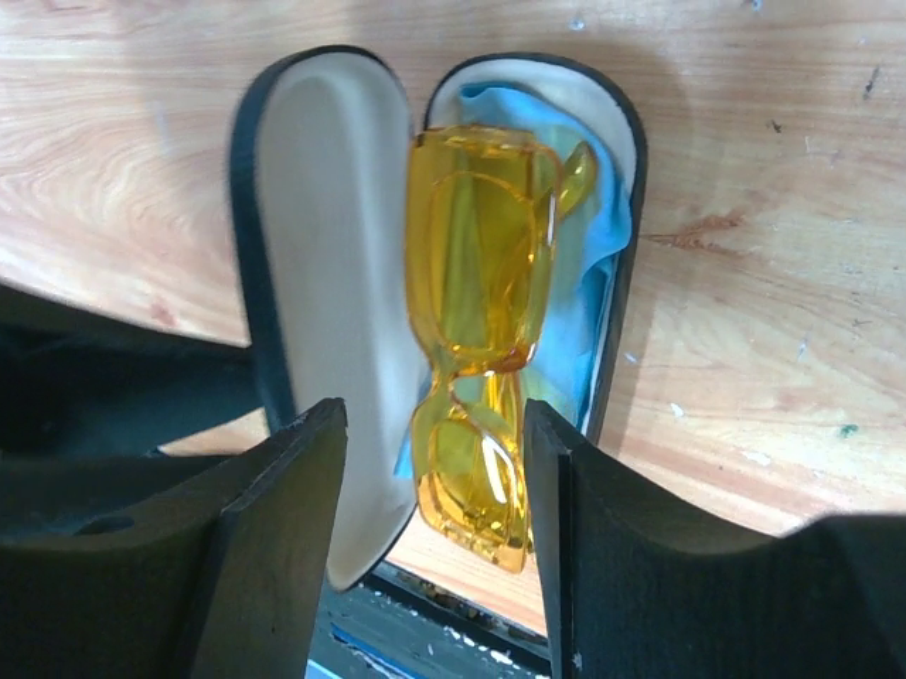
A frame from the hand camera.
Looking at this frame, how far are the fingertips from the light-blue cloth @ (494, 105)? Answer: 3.1 inches
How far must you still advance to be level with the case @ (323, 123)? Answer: 1.9 inches
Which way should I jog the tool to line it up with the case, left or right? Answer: left
